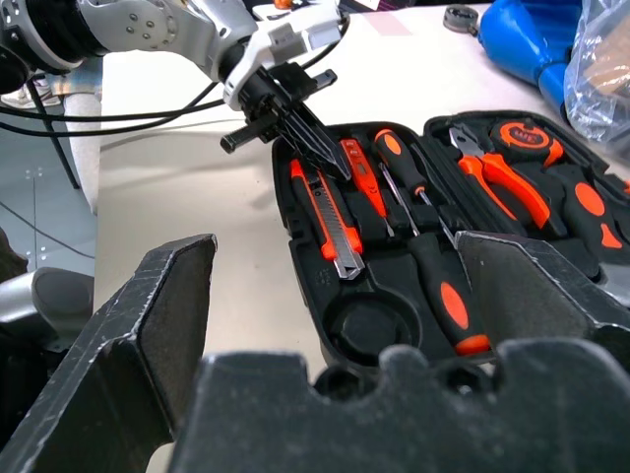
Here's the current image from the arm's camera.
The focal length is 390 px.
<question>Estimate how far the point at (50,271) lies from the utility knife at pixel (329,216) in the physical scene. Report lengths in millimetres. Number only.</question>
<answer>330</answer>
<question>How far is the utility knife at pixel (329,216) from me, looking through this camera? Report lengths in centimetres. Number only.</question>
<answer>29.4</answer>
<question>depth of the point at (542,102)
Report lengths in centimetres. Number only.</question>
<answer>46.8</answer>
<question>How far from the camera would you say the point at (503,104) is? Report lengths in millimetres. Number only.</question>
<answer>469</answer>
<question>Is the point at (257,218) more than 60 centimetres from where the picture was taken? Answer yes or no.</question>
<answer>no</answer>
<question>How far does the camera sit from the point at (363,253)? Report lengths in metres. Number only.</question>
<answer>0.281</answer>
